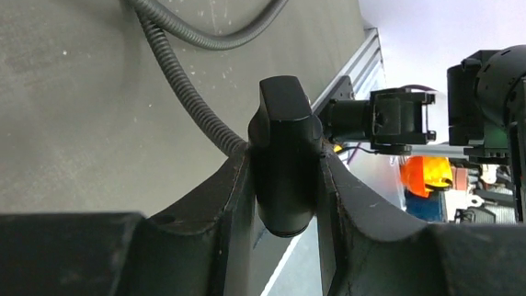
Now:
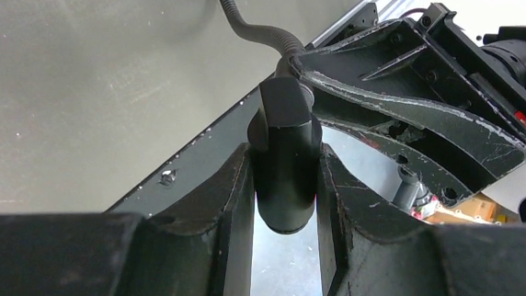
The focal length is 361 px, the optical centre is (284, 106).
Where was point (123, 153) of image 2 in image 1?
hidden
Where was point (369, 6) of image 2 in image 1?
[344, 79]
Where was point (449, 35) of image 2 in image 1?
moved
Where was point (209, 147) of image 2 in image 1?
hidden
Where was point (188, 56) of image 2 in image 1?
[178, 152]
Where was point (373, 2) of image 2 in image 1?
[347, 75]
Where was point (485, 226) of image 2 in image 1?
on the gripper
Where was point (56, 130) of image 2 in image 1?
hidden
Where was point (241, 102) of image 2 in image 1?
hidden
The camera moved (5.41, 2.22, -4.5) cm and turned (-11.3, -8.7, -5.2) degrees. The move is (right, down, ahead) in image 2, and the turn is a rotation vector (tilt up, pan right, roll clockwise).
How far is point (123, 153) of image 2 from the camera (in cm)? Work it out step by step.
Same point in image 1: hidden, so can't triangulate
Estimated depth: about 33.0 cm
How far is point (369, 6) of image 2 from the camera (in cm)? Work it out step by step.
Same point in image 1: (344, 79)
Lens distortion: small
Corrected for the turn = (344, 79) rotated by (11.3, 8.7, 5.2) degrees = (411, 11)
Disparity in x = 411 - 369 = 42 px
Pixels from centre = 411 - 284 = 127 px
Depth = (focal length * move right - pixels from centre * move ahead) / disparity = (361 * 5.41 - 127 * (-4.5)) / 42 = (1953.01 - (-571.5)) / 42 = 2524.51 / 42 = 60.1 cm
